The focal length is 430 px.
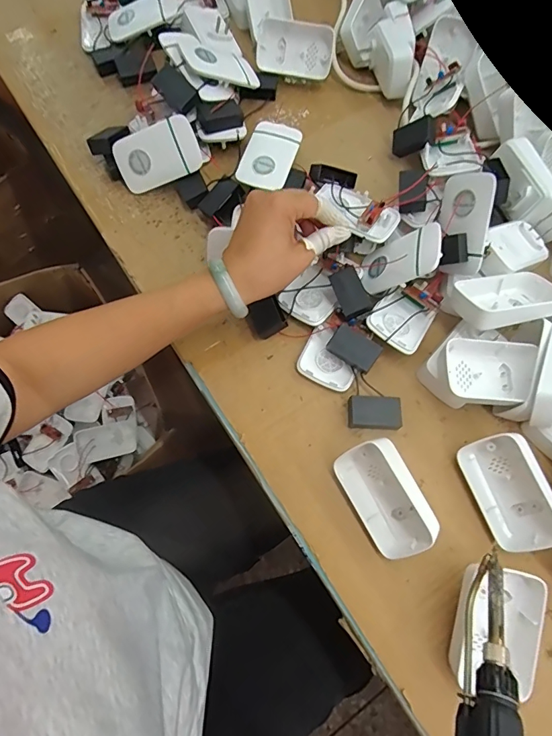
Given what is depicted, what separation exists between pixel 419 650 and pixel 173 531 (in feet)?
1.14

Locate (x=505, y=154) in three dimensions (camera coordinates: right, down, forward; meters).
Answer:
(0.263, -0.246, 0.491)

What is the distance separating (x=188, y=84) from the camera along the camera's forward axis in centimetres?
52.1

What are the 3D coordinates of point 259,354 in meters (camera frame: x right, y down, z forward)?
(-0.017, -0.014, 0.441)

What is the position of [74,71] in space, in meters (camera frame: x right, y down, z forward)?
(-0.271, -0.399, 0.575)

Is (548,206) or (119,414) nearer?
(548,206)

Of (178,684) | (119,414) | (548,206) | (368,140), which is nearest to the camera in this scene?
(178,684)

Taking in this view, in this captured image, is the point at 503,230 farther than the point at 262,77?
No

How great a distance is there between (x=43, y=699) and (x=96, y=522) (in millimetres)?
210

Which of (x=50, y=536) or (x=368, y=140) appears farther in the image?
(x=368, y=140)

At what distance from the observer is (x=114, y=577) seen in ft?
0.93

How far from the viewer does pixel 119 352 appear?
14.63 inches

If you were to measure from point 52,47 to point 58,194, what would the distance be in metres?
0.54

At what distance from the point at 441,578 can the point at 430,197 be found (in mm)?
383

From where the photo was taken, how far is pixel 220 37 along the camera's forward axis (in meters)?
0.57

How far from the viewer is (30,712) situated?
0.20 metres

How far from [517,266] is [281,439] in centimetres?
29.8

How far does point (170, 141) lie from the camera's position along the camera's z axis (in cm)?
47.0

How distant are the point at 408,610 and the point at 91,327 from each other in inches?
14.26

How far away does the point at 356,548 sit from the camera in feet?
1.24

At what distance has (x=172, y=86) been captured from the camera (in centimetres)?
51.5

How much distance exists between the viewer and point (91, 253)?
4.030 ft

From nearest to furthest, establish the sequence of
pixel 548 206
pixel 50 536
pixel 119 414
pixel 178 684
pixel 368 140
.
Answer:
pixel 50 536 < pixel 178 684 < pixel 548 206 < pixel 368 140 < pixel 119 414
